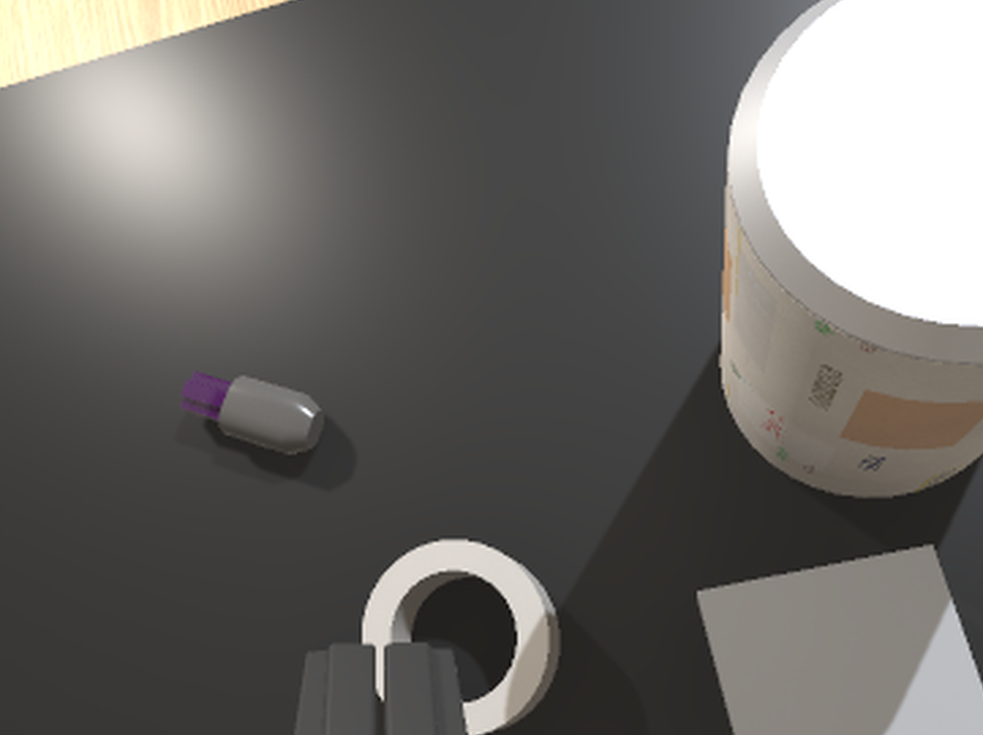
Q1. How far off is the spot at pixel (649, 635) from the hand's fingertips, in mm? Just the number.
A1. 135

Q2. How far off is the roll of tape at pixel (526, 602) from the hand's fingertips, in mm? Just the number.
A2. 114

Q3. How far off is the can from the hand's fingertips, in mm? Just the number.
A3. 107

Q4. How far off is the cube from the hand's fingertips, in mm? Just the number.
A4. 110

Q5. How far off is the plug from the hand's fingertips, in mm? Just the number.
A5. 159

